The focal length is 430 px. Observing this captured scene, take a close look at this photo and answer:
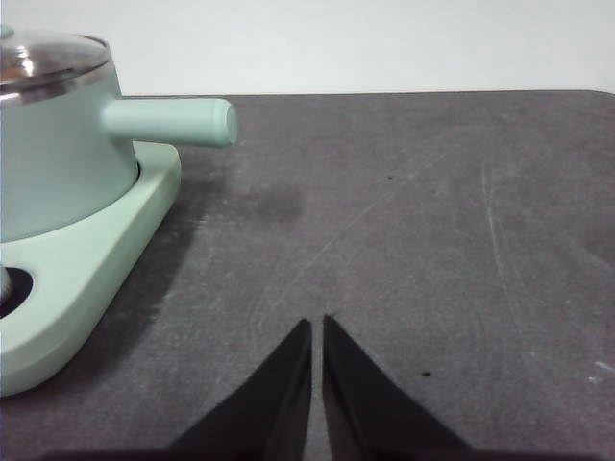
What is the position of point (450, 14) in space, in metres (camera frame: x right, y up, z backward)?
(0.189, 0.300, -0.609)

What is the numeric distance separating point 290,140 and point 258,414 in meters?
0.471

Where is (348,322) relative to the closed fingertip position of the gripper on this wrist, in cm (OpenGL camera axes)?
(2.0, -3.0, -15.4)

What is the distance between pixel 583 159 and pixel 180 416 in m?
0.460

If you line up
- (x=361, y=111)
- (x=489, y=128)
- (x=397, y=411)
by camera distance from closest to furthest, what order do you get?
1. (x=397, y=411)
2. (x=489, y=128)
3. (x=361, y=111)

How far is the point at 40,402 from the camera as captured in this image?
0.234 meters

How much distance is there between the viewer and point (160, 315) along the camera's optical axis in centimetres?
28.7

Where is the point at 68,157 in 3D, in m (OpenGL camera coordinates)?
(-0.150, 0.044, -0.265)

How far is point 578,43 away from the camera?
0.619 meters

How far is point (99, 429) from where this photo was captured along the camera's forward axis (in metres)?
0.221

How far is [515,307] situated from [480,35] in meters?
0.481

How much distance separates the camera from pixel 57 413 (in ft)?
0.750

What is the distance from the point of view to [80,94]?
26.0 cm

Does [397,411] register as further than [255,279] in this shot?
No

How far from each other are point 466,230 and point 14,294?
0.313 meters

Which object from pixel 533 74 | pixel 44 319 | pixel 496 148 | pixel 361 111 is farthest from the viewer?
pixel 533 74

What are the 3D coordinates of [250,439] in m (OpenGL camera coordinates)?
(-0.010, -0.033, -0.069)

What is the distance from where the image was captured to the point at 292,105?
63.4 centimetres

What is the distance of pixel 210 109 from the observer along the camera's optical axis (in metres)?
0.264

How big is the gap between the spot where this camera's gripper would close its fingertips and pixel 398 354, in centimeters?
14.7

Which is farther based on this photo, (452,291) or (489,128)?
(489,128)

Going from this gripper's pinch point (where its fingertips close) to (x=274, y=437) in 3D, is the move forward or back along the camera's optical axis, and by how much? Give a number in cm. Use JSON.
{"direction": "back", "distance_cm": 5.3}

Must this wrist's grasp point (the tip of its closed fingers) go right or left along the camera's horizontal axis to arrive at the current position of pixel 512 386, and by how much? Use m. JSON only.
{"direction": "right", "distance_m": 0.106}

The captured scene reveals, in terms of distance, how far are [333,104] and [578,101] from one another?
0.346 meters

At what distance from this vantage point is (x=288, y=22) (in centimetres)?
62.7

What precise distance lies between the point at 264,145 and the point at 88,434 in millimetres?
361
